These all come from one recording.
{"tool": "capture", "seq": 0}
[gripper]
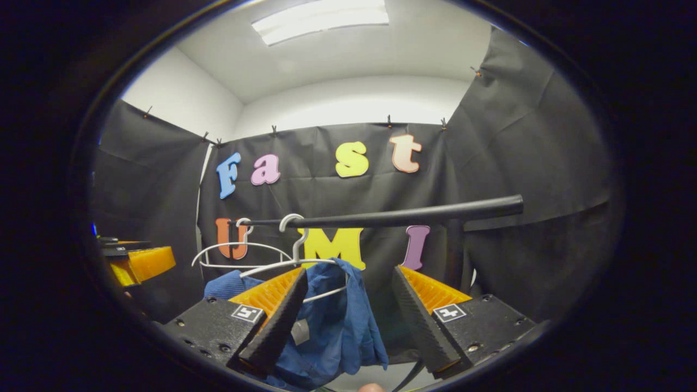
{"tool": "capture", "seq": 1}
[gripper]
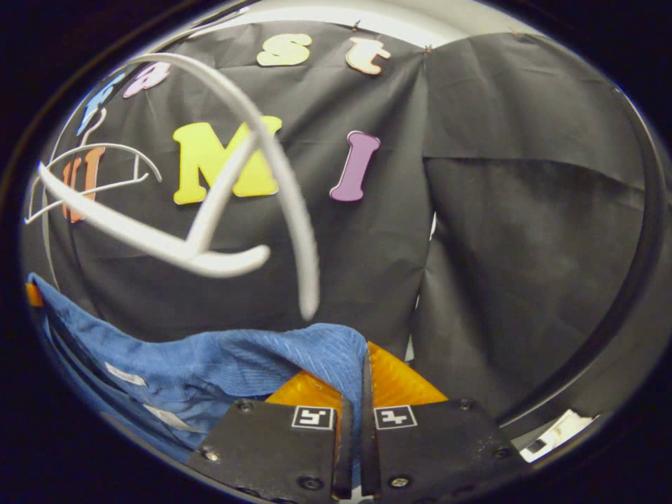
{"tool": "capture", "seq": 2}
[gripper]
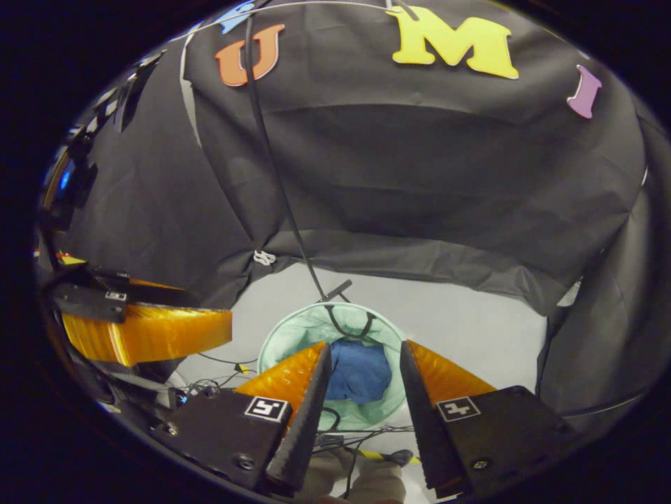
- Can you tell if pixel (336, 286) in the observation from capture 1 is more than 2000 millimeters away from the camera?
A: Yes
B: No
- B: No
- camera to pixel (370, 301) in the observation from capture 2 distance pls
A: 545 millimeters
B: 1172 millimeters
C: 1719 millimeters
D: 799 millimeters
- B: 1172 millimeters
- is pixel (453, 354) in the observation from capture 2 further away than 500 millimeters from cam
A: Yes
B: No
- A: Yes
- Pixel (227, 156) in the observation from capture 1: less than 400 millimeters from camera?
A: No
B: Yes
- A: No
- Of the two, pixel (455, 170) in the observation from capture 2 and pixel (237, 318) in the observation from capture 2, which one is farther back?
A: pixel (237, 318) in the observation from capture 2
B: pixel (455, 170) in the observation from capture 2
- A: pixel (237, 318) in the observation from capture 2
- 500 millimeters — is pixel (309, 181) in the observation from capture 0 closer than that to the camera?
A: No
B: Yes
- A: No
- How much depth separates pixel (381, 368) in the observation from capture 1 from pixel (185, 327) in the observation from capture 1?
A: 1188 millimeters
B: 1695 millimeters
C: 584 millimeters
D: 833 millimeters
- C: 584 millimeters
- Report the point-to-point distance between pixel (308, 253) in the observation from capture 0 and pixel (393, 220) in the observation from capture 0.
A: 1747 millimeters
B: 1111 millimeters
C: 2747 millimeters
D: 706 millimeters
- D: 706 millimeters
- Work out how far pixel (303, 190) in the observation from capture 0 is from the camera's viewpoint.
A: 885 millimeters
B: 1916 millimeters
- A: 885 millimeters
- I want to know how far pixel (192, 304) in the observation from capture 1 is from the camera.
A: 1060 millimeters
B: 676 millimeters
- B: 676 millimeters
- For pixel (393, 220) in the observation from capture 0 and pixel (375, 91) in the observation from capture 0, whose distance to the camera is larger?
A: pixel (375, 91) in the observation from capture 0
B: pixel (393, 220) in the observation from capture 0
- A: pixel (375, 91) in the observation from capture 0
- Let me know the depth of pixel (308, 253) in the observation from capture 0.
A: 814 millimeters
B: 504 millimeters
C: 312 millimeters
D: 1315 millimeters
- A: 814 millimeters
